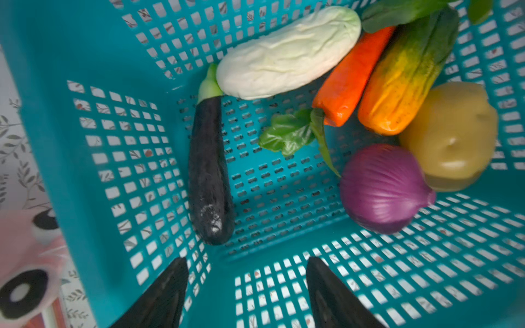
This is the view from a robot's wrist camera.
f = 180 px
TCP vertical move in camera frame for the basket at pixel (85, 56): Up
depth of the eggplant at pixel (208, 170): 163 millimeters
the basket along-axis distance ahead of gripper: 71 millimeters
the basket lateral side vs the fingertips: Left
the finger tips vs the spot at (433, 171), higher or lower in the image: Lower
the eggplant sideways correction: 33 millimeters left
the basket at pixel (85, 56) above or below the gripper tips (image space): Above
